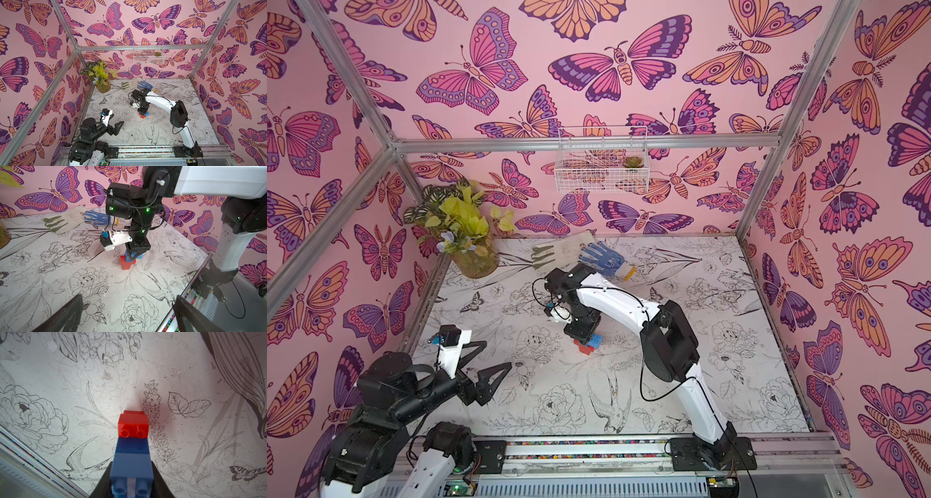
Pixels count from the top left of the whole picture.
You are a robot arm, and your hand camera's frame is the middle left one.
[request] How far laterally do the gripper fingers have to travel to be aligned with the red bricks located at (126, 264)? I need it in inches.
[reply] 0.4 in to the left
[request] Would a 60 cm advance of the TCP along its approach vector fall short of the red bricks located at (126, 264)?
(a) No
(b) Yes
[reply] (a) No
